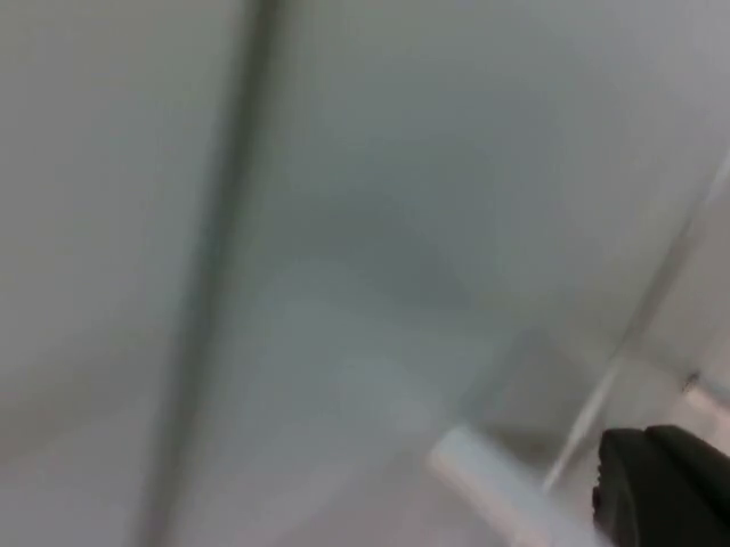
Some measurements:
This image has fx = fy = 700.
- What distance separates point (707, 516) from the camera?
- 8.8 cm.
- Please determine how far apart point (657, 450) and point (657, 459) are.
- 0.4 cm.
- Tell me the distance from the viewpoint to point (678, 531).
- 8.4 cm.
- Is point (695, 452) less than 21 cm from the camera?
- Yep.
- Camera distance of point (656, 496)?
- 9.3 cm.
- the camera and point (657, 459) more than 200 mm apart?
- Nope.
